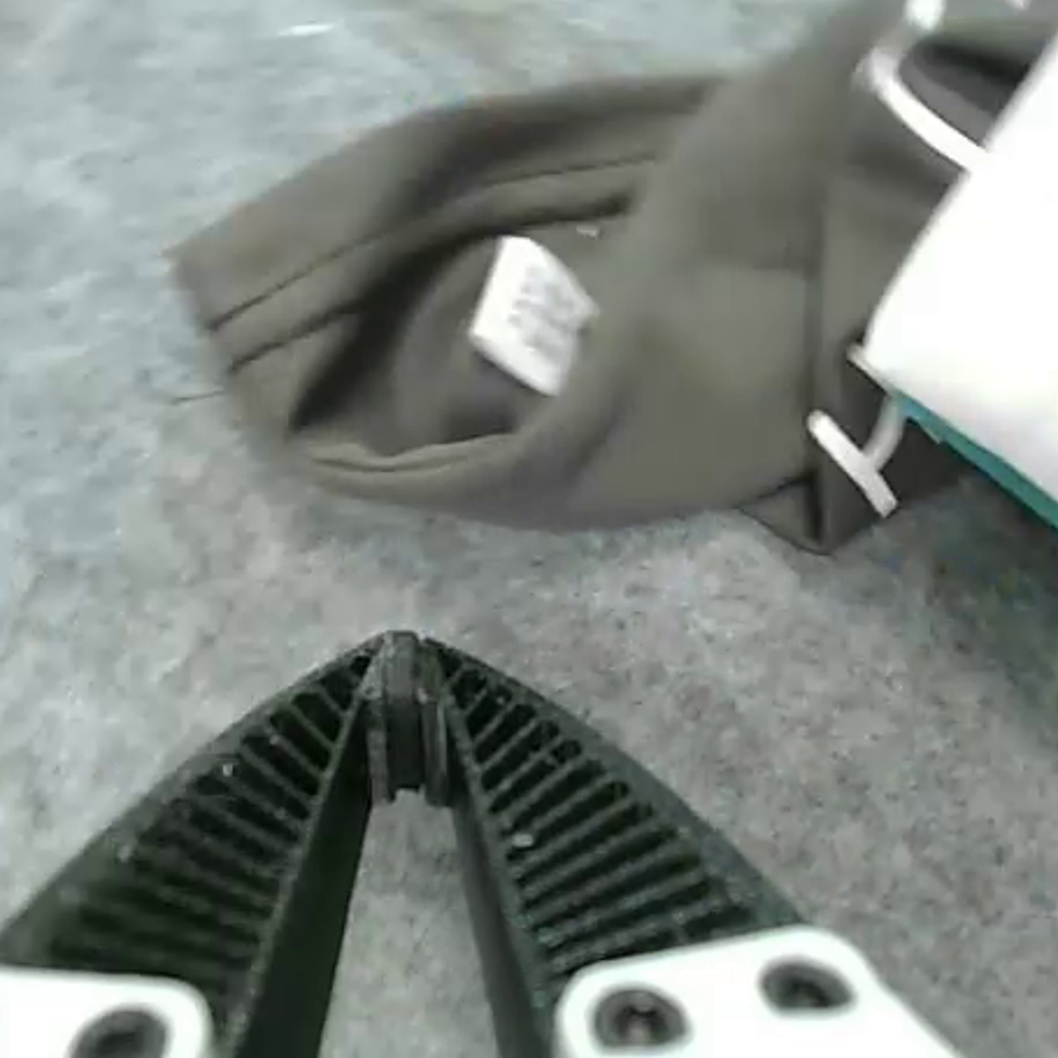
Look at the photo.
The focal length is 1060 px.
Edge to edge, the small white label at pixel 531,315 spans 1.3 cm.
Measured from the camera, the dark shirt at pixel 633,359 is 13.1 cm away.
